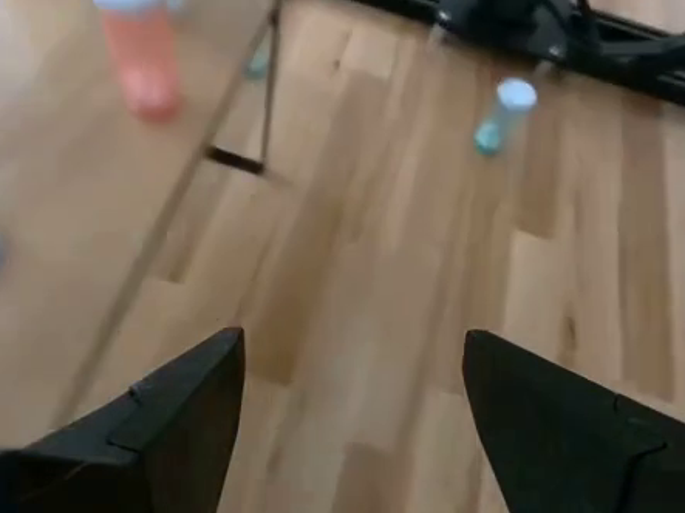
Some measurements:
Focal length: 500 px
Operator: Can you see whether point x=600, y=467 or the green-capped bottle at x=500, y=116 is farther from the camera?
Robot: The green-capped bottle at x=500, y=116
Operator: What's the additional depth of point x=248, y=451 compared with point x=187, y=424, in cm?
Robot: About 22.9 centimetres
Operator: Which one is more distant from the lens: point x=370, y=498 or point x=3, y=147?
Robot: Point x=370, y=498
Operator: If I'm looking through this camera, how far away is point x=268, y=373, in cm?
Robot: About 32.1 centimetres
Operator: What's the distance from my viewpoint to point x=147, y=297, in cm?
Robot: About 32.9 centimetres
